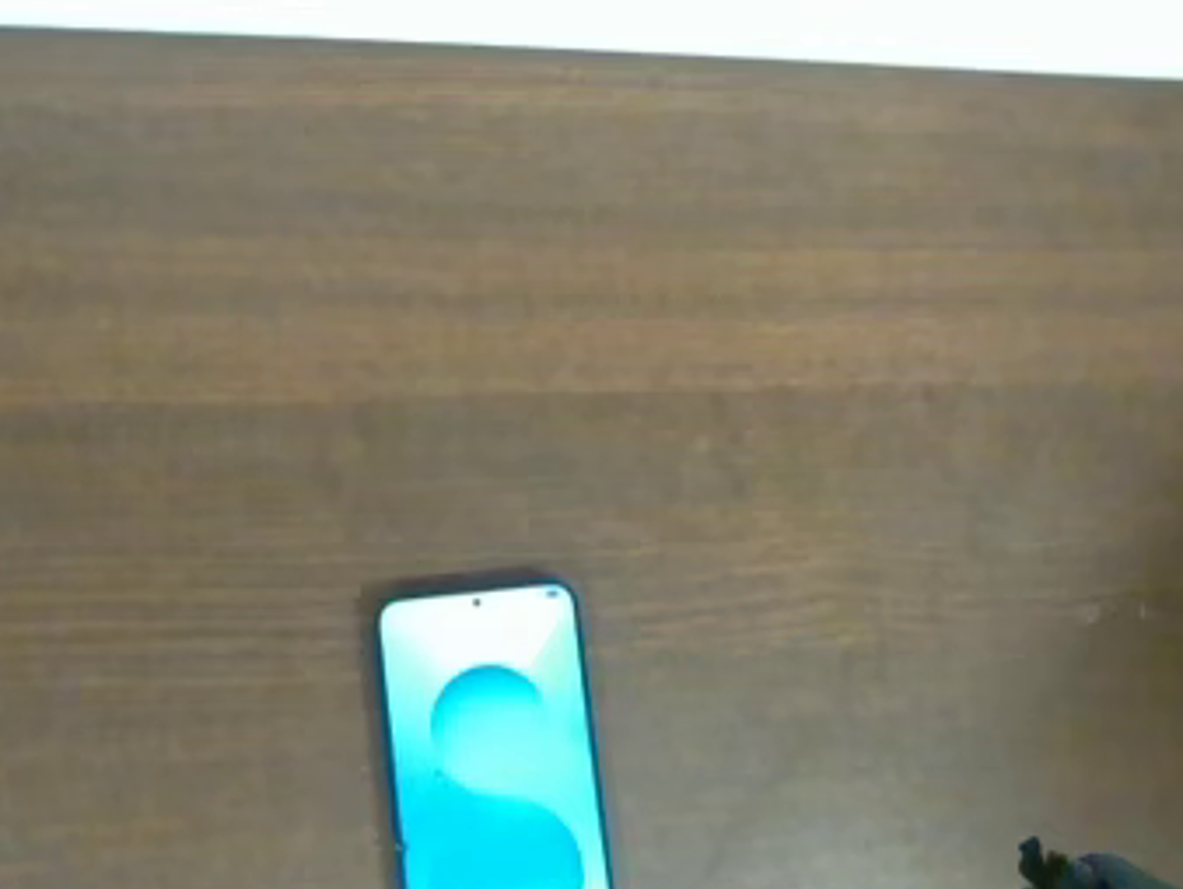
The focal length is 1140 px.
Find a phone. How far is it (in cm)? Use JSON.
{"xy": [484, 687], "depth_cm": 41.3}
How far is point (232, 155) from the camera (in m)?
0.439
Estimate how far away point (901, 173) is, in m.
0.500
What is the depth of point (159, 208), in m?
0.430
